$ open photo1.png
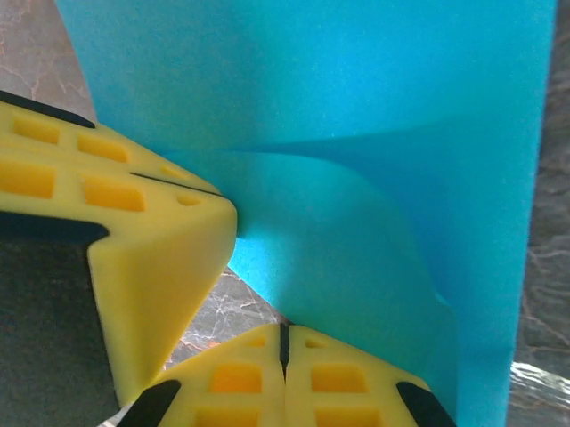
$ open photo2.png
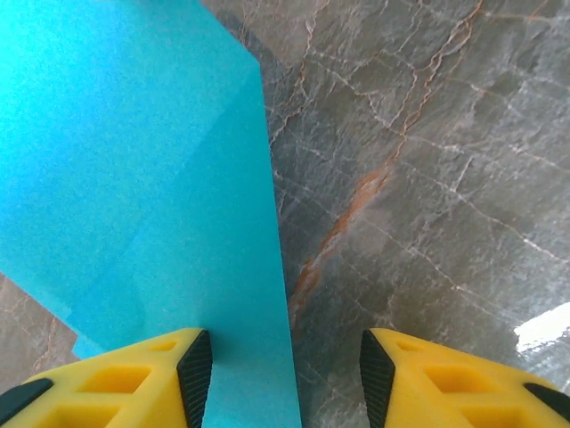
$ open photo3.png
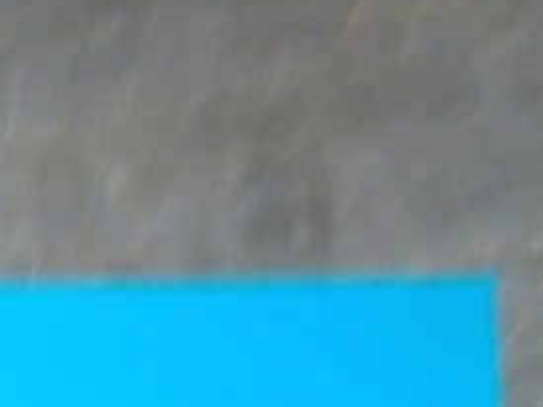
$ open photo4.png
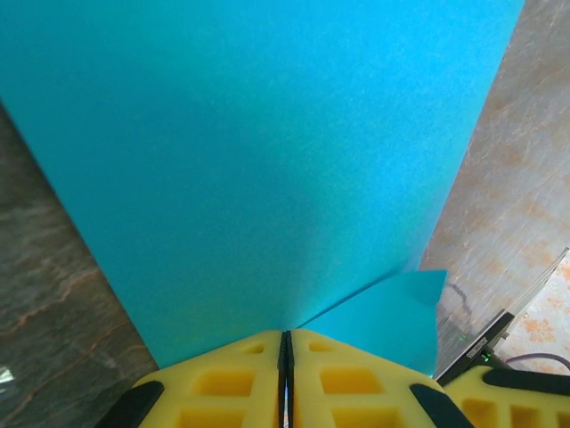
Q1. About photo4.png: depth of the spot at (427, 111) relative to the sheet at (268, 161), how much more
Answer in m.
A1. About 0.022 m

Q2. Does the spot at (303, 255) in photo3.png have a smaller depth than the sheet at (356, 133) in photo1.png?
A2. No

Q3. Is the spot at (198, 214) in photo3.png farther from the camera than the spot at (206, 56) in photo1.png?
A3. Yes

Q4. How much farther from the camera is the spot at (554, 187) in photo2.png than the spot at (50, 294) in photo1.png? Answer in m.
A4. 0.041 m

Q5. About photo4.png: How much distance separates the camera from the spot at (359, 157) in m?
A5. About 0.074 m

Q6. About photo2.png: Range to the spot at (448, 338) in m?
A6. About 0.093 m

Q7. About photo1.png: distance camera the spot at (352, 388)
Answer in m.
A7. About 0.069 m

